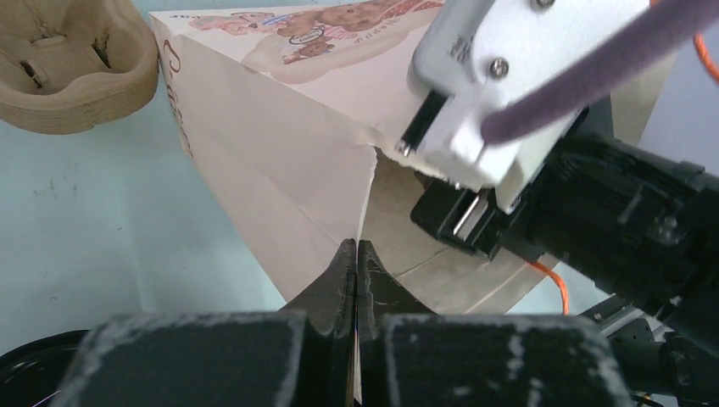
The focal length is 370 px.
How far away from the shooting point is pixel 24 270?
0.806 ft

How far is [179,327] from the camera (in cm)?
3.2

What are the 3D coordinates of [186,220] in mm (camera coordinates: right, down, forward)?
(-146, 12, 302)

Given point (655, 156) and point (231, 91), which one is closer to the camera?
point (655, 156)

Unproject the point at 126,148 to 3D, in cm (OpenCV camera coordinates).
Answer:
(-19.2, -4.6, 29.6)

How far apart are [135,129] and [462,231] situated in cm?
28.8

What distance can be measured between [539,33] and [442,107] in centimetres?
2.8

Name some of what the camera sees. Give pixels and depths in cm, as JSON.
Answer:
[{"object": "paper bag", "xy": [281, 170], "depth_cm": 15.3}]

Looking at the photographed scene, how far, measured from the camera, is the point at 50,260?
25.4 centimetres

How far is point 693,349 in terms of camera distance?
0.405 m

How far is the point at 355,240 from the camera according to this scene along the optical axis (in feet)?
0.442

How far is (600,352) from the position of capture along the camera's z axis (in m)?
0.031

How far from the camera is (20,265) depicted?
0.246m

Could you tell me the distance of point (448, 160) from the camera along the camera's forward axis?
97 millimetres

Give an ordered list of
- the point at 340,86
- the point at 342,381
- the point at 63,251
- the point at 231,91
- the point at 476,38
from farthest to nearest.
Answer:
the point at 63,251
the point at 231,91
the point at 340,86
the point at 476,38
the point at 342,381

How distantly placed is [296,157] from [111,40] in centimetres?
22.4

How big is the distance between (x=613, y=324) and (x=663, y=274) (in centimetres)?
49.7

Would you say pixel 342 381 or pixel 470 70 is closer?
pixel 342 381
